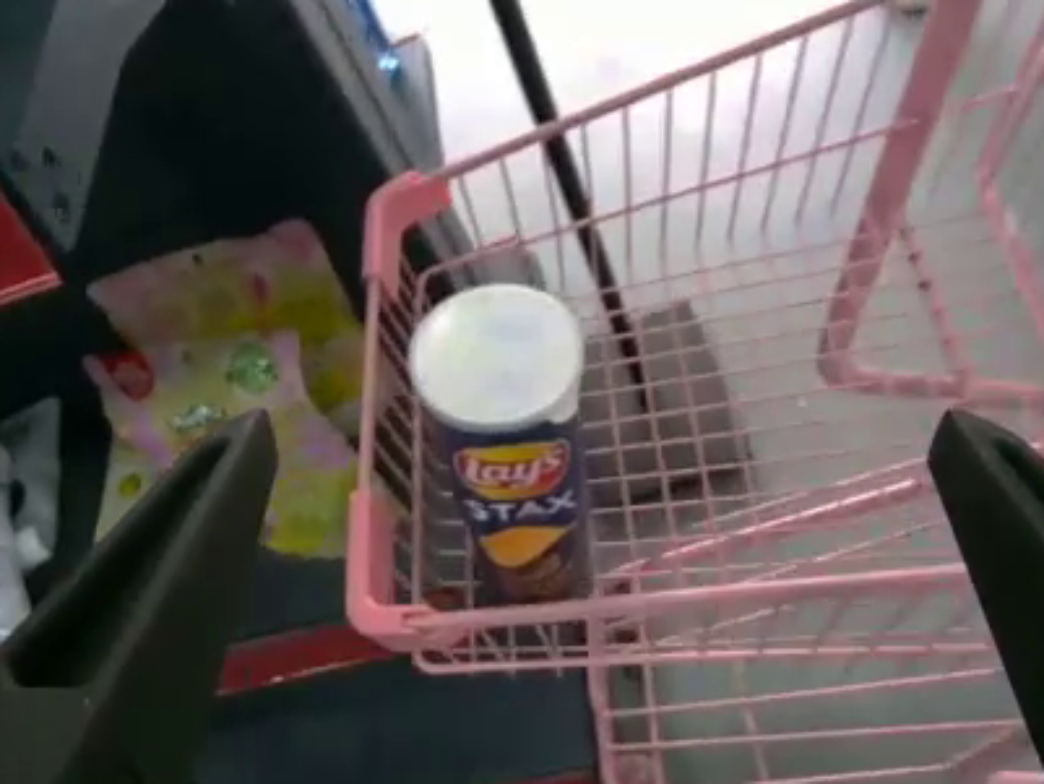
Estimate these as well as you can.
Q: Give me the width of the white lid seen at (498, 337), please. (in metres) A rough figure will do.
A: 0.07 m
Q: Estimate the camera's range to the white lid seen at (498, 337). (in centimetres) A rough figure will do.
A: 34 cm
